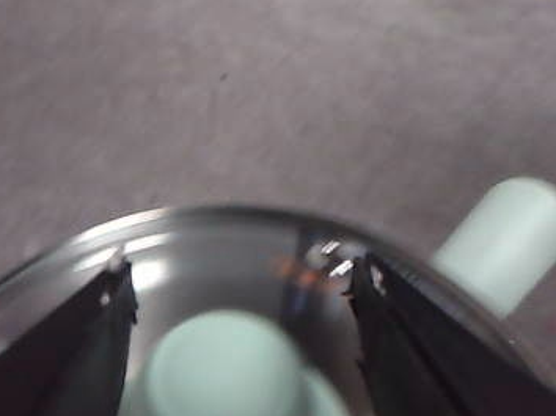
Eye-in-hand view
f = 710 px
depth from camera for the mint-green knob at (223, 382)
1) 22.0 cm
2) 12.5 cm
2
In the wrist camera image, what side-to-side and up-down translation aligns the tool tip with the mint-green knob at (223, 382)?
left 0.3 cm / down 1.7 cm
